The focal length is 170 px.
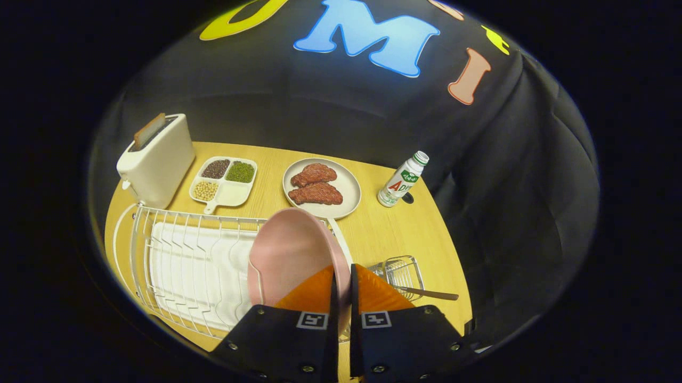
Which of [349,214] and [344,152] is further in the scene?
[344,152]

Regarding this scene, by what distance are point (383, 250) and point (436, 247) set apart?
0.184 metres

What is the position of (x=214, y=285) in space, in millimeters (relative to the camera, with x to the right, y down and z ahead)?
(-228, 174, 198)

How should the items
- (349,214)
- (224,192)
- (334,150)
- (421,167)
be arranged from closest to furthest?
(224,192) → (421,167) → (349,214) → (334,150)

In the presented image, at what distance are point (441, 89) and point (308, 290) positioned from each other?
25.01 inches

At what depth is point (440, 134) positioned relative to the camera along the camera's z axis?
0.559m

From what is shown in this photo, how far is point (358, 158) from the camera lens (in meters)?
0.609

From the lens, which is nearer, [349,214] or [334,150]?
[349,214]

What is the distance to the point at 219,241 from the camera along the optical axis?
0.840 ft

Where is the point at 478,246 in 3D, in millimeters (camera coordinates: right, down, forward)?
(612, 258, 615)

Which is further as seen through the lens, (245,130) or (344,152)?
(344,152)

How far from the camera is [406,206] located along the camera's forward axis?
519 mm

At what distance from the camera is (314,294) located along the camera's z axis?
0.093 m

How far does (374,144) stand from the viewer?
1.857ft

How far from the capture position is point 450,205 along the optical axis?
0.796 meters

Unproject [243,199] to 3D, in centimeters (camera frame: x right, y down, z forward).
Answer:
(-22.4, 0.2, 33.1)

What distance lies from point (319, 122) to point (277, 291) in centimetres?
49.0

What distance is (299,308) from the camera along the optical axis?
0.076 metres

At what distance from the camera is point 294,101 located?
39.7 cm

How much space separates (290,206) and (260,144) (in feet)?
0.963

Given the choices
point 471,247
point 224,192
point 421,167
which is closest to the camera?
point 224,192

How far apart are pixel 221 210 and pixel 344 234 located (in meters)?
0.280

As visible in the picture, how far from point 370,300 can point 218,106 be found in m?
0.601
